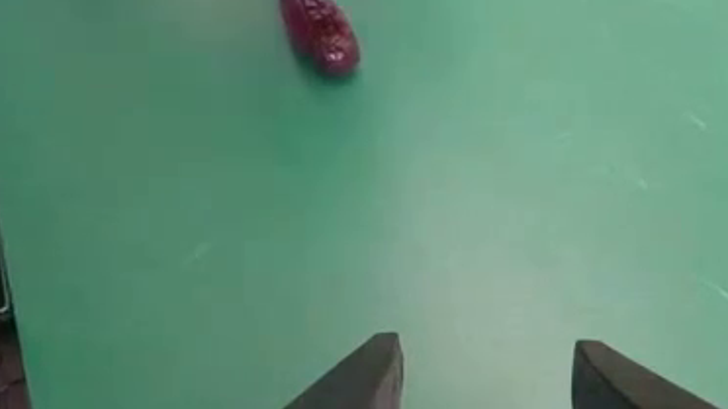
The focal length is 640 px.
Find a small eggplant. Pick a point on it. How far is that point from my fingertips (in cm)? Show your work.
Where the fingertips would meet: at (495, 358), depth ~ 10.9 cm
Small eggplant: at (319, 30), depth ~ 24.5 cm
Forward = object depth - fingertip depth = 24.5 - 10.9 = 13.6 cm
Right of the fingertips ~ -5.5 cm
Down from the fingertips ~ -10.4 cm
Total distance = sqrt(forward**2 + right**2 + down**2) = sqrt(13.6**2 + (-5.5)**2 + (-10.4)**2) = 18.0 cm
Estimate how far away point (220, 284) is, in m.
0.222
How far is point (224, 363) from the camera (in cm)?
21.3
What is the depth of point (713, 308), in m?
0.221
